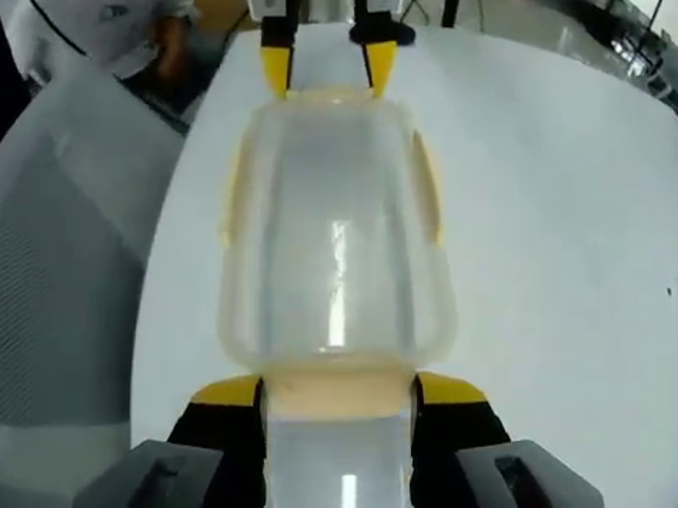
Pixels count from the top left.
The real-world distance between the spot at pixel (124, 298) and the spot at pixel (143, 227) is approximately 7.6 cm.
Along the camera's viewing axis, the spot at pixel (488, 9) is 188.2 cm out.
The camera's distance to the spot at pixel (474, 99) comes out to 31.7 cm.
The estimated depth of the spot at pixel (211, 7) from the camera is 123.0 cm.
Relative to the camera, the spot at pixel (143, 227) sits at a depth of 26.2 cm.
The distance between the lens and the spot at pixel (334, 224) is 19.4 cm.
In this image, the depth of the spot at pixel (398, 391) is roughly 11.1 cm.
The range from the camera to the spot at pixel (124, 298) is 23.6 cm.
